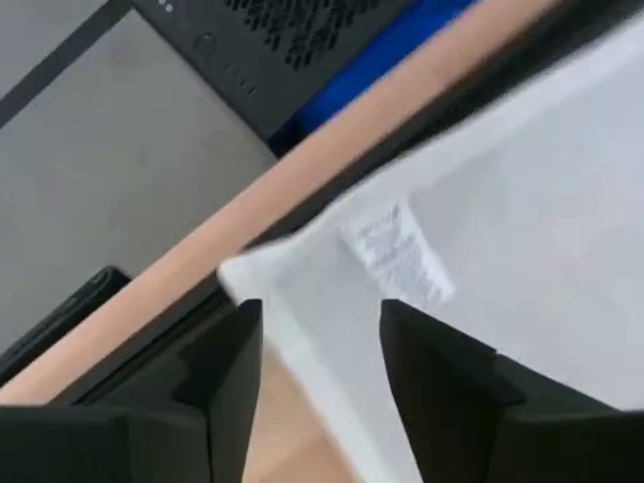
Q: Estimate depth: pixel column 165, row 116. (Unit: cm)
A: Seen from the camera, pixel column 165, row 116 lies at a depth of 108 cm.
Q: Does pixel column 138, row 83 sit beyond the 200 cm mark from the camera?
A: no
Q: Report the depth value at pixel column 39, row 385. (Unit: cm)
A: The estimated depth of pixel column 39, row 385 from the camera is 17 cm.
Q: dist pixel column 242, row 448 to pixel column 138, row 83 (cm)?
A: Going straight from pixel column 242, row 448 to pixel column 138, row 83 covers 121 cm.
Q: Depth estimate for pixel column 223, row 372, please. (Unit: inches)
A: From where the picture was taken, pixel column 223, row 372 is about 3 in away.
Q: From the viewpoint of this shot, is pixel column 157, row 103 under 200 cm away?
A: yes
